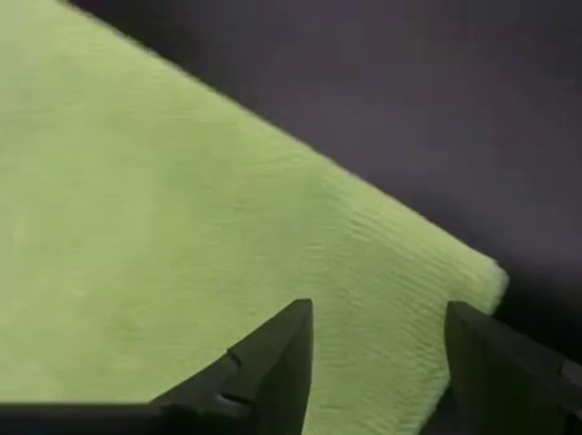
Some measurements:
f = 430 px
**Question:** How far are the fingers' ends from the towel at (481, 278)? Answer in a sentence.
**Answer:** Distance from the claw tips to the towel at (481, 278) is estimated at 3.2 centimetres.

